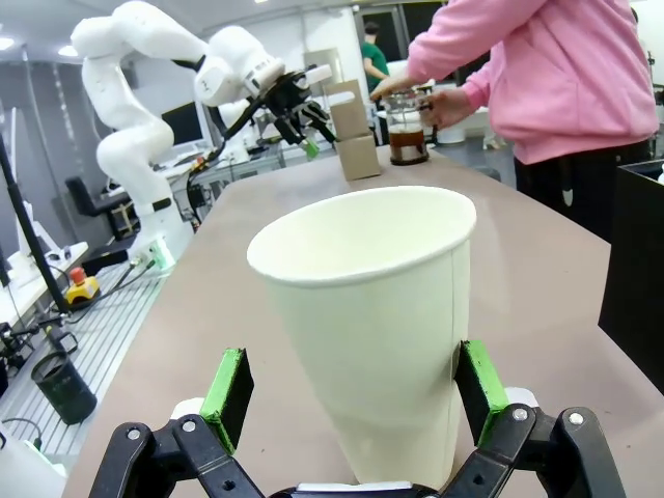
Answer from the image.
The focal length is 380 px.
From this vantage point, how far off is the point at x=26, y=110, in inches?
The point at x=26, y=110 sits about 115.9 inches away.
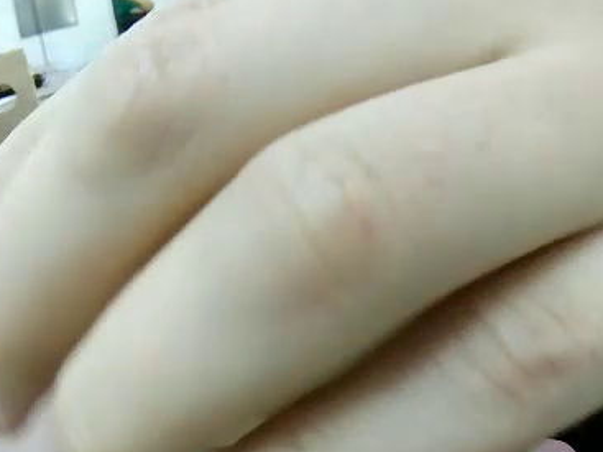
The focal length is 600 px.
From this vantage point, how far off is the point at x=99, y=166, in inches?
The point at x=99, y=166 sits about 2.5 inches away.
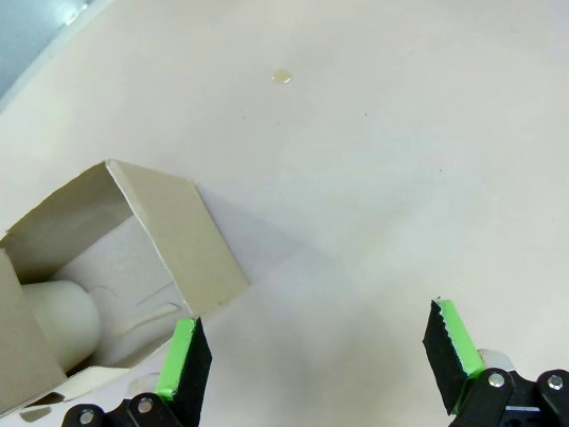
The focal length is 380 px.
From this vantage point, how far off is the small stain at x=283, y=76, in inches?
The small stain at x=283, y=76 sits about 9.9 inches away.
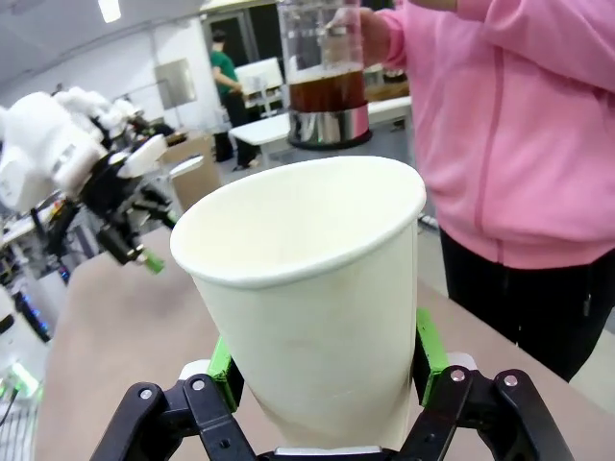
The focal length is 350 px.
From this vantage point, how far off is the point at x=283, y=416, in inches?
The point at x=283, y=416 sits about 4.1 inches away.
